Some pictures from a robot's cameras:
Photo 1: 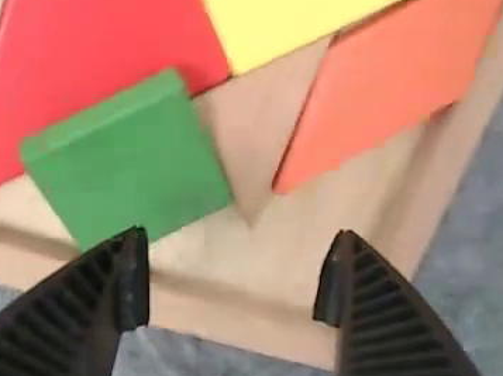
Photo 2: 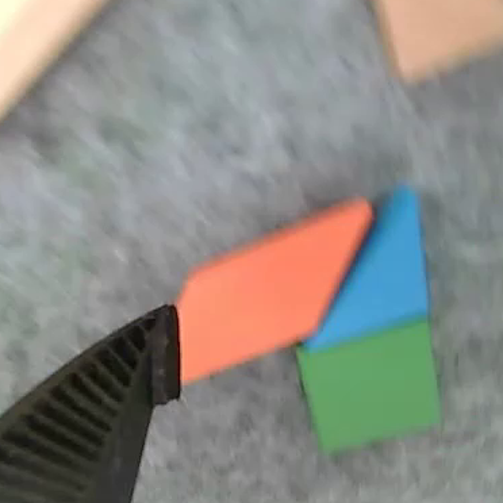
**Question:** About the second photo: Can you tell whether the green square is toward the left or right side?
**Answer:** Right

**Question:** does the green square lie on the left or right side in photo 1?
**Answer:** Left

